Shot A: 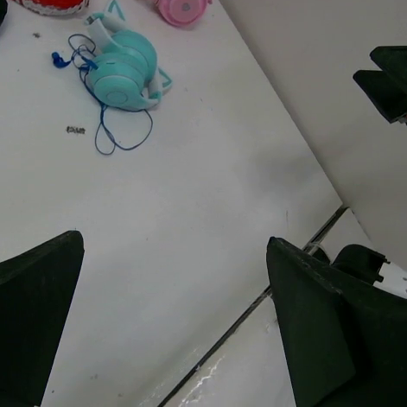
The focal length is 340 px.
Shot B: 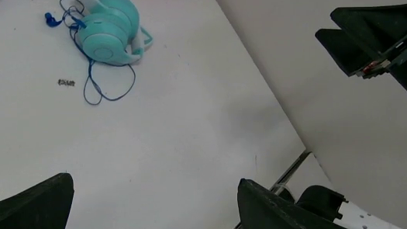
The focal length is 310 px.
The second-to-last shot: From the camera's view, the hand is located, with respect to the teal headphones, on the right.
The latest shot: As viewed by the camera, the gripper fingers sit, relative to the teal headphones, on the right.
